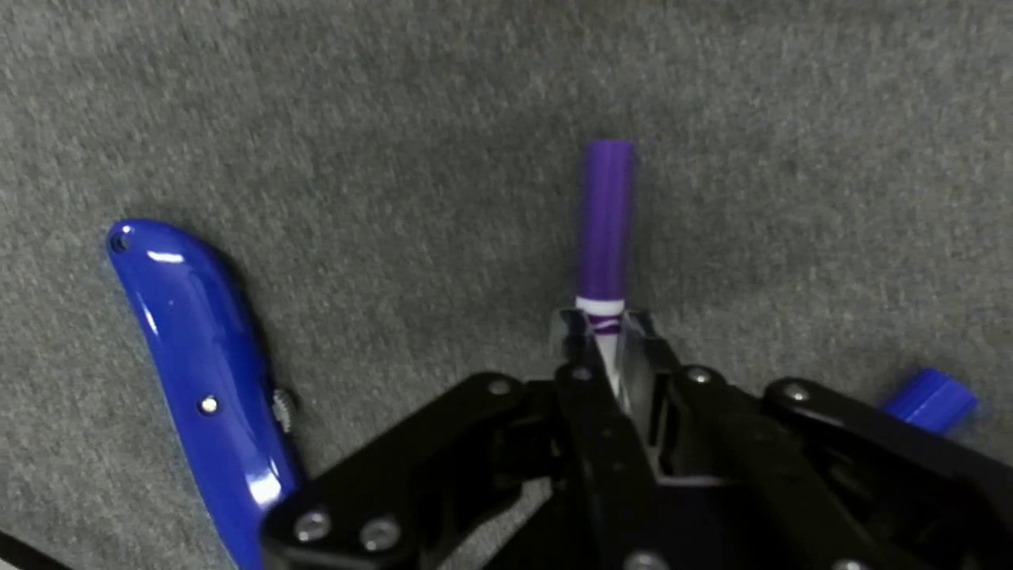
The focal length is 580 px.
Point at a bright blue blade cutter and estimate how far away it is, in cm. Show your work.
Position in the image: (199, 363)
Endpoints: (167, 404), (268, 365)
Size in the image = √((268 − 167)² + (404 − 365)²) = 108 px
Real size ≈ 3.1 cm
Distance from the camera = focal length × real size ÷ size in the image = 580 × 3.1 ÷ 108 = 16.6 cm
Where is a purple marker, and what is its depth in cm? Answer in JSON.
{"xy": [607, 221], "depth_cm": 16.6}
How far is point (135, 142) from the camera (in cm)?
17.0
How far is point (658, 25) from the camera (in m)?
0.16
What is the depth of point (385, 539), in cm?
8.5
